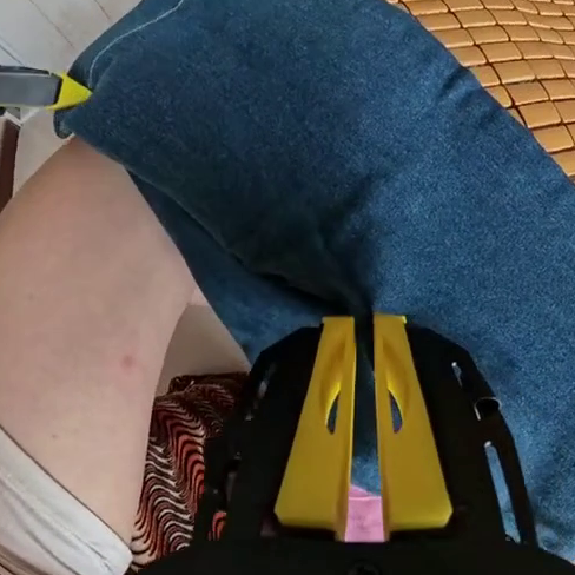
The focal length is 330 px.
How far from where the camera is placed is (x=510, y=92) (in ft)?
0.778

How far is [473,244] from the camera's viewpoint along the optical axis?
0.656 feet

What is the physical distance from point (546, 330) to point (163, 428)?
0.472 m

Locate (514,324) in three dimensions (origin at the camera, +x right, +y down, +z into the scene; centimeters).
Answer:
(15.6, 2.4, 19.3)

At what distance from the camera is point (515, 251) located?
0.643 ft

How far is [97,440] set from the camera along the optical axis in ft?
0.684

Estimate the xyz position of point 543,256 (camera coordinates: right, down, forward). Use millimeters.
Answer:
(180, -27, 190)

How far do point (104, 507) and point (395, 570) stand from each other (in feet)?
0.889

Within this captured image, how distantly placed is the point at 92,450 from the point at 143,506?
0.569ft

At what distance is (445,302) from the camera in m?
0.207

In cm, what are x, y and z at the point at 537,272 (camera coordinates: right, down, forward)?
(17.6, -1.4, 19.2)

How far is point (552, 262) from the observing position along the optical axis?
188mm

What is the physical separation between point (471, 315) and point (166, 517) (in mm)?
404

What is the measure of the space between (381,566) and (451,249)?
0.203m

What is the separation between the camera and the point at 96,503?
20.7 centimetres

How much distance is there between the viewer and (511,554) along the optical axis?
0.035 meters

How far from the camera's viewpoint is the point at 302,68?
8.71 inches

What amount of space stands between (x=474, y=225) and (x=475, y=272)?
0.033 m
